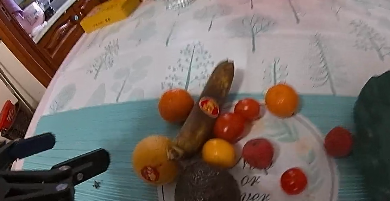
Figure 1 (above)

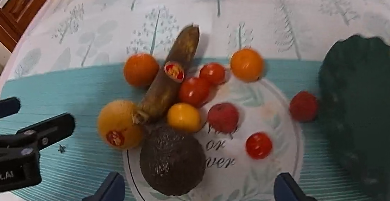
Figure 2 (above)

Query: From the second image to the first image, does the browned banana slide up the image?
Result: no
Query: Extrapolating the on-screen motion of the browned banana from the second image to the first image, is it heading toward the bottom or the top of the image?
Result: the bottom
